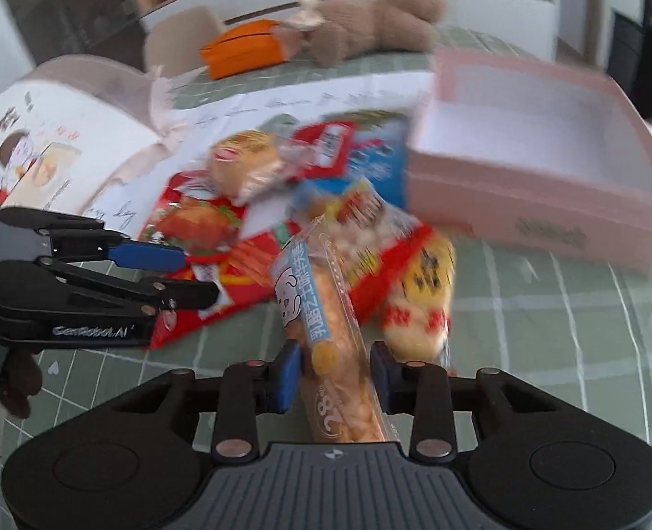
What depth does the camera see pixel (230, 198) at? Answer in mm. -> 256 millimeters
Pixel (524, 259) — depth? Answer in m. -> 0.197 meters
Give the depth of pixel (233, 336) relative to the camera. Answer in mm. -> 212 millimeters
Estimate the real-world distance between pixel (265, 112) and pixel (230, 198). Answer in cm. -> 19.0 centimeters
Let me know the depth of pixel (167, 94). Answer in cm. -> 53.9 centimeters
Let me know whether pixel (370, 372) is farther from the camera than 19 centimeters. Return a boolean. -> false
